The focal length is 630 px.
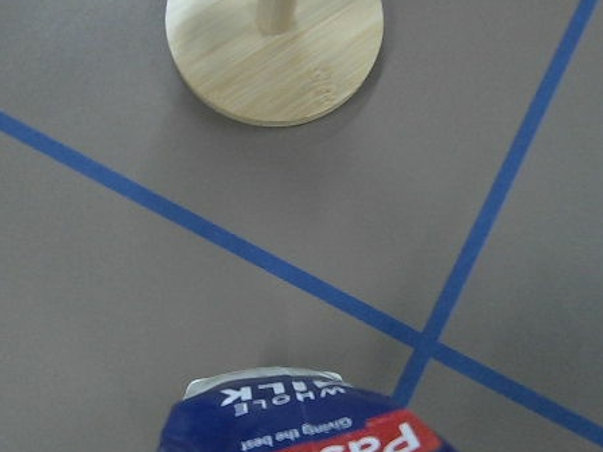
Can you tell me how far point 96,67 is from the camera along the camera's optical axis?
0.362 metres

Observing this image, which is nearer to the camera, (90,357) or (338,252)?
(90,357)

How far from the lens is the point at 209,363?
0.336 meters

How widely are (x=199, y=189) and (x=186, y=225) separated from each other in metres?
0.022

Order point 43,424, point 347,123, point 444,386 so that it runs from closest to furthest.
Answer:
1. point 43,424
2. point 444,386
3. point 347,123

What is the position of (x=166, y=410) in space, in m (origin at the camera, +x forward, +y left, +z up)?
(0.328, 0.072, -0.099)

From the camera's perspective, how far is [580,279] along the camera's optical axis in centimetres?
37.0

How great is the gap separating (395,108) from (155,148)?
0.468ft

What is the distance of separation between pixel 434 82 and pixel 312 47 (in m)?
0.077

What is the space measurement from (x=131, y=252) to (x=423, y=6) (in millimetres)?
231

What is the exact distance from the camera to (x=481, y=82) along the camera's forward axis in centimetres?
38.8

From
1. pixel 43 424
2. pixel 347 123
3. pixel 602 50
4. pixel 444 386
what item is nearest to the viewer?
pixel 43 424

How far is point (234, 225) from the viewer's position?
35.3cm

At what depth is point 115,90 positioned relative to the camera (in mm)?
361

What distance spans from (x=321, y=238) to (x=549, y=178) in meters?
0.141

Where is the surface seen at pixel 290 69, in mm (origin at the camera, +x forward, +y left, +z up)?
(362, 7, 90)

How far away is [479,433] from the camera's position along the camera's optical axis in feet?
1.132

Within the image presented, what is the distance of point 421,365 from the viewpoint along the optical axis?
34.9 cm

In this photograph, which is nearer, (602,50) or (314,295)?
(314,295)

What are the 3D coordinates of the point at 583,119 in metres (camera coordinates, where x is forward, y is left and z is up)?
(0.390, -0.168, 0.064)

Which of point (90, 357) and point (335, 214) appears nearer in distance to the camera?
point (90, 357)

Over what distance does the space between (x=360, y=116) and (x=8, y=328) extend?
0.760 ft

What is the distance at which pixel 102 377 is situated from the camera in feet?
1.076
